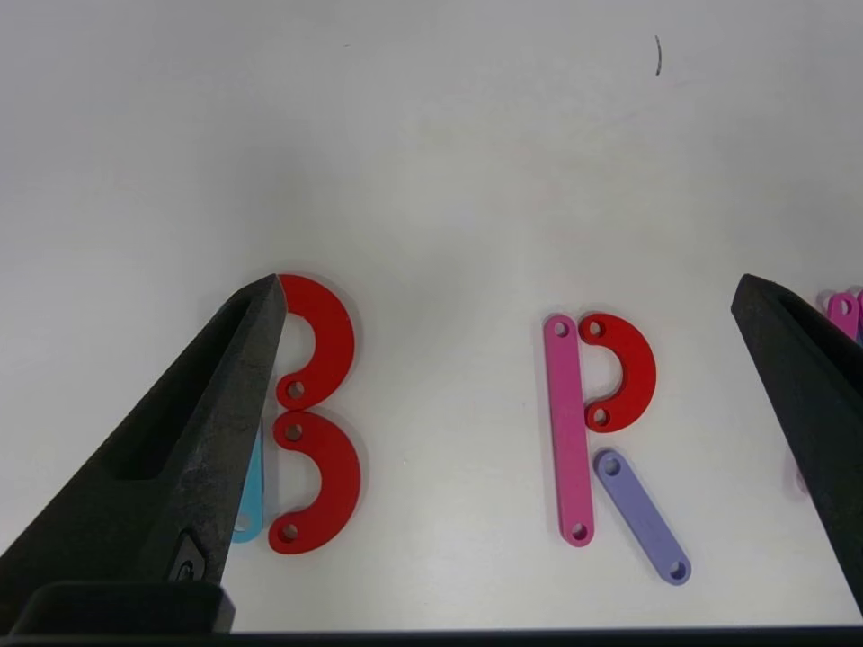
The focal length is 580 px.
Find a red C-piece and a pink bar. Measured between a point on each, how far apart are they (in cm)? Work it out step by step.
Red C-piece: at (604, 331), depth ≈ 34.4 cm
Pink bar: at (560, 338), depth ≈ 33.4 cm
Offset across the image ≈ 2.8 cm
Depth offset = 34.4 - 33.4 = 1.0 cm
Total distance = √(offset across the image² + depth offset²) = √(2.8² + 1.0²) = 3.0 cm
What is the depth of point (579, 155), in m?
0.357
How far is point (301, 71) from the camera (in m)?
0.334
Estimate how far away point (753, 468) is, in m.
0.353
